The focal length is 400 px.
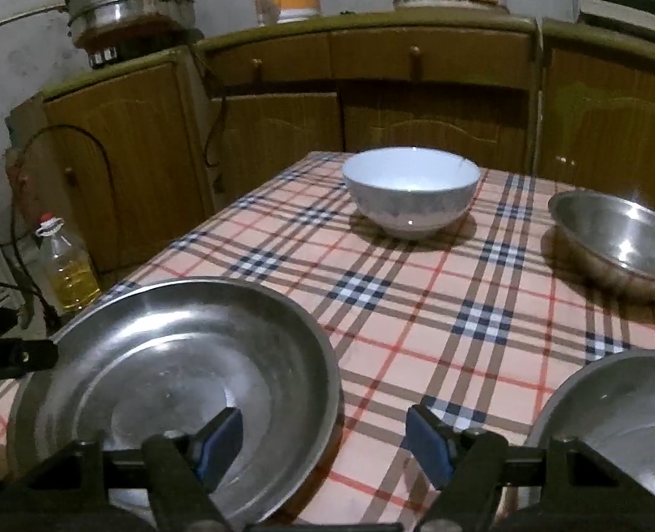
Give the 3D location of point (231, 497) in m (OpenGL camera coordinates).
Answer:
(-0.049, -0.117, -0.176)

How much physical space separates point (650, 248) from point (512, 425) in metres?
0.27

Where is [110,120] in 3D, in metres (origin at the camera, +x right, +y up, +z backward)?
(-0.558, 0.399, -0.898)

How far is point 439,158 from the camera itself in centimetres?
40.7

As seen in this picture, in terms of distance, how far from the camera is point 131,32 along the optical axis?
856 mm

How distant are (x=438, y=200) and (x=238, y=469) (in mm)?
251

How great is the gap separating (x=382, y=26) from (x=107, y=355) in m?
0.70

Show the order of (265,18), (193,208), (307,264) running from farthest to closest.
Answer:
1. (193,208)
2. (265,18)
3. (307,264)

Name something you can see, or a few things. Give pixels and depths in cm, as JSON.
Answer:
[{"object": "white bowl", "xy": [410, 197], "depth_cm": 32.1}, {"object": "large steel plate", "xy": [174, 364], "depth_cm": 26.4}]

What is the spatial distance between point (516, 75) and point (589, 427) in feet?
1.94

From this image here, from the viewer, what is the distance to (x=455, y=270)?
0.34 m

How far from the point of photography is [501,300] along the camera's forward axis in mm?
298

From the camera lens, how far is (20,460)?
16.0 centimetres

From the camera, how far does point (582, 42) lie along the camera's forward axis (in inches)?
19.27

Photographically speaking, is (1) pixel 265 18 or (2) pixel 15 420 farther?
(1) pixel 265 18

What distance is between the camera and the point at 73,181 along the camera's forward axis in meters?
0.94

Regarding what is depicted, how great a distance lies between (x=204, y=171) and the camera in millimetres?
1055

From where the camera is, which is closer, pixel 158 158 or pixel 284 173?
pixel 284 173
